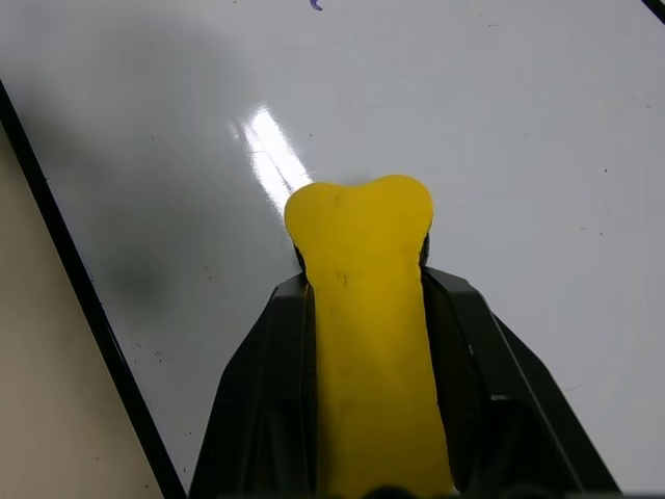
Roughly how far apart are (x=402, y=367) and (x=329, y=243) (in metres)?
0.03

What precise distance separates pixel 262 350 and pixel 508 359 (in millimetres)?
41

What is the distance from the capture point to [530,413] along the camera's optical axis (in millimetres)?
61

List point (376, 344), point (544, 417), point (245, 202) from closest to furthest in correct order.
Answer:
point (544, 417) < point (376, 344) < point (245, 202)

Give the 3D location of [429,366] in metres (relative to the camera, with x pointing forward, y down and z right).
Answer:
(0.083, 0.024, 0.021)

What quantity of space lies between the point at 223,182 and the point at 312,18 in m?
0.07

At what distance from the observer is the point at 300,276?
9.8cm

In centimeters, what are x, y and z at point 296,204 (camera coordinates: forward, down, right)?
(9.9, -1.1, -0.7)

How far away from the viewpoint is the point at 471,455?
6.7cm

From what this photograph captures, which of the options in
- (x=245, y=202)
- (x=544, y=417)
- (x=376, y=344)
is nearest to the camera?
(x=544, y=417)

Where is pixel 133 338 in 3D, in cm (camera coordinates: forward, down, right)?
(11.0, 2.4, -5.2)

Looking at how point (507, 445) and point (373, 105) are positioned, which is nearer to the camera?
point (507, 445)

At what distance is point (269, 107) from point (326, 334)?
0.08m

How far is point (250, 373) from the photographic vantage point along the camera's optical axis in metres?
0.07

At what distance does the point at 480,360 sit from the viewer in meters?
0.07

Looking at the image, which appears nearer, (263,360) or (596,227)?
(263,360)

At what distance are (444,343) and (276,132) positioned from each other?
3.36 inches

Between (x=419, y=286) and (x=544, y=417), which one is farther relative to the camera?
(x=419, y=286)

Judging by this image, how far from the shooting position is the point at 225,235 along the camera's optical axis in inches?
4.73

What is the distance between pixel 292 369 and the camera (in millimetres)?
66

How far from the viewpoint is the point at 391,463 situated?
77mm

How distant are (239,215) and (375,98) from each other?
2.35 inches

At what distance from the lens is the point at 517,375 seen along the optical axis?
0.06 metres
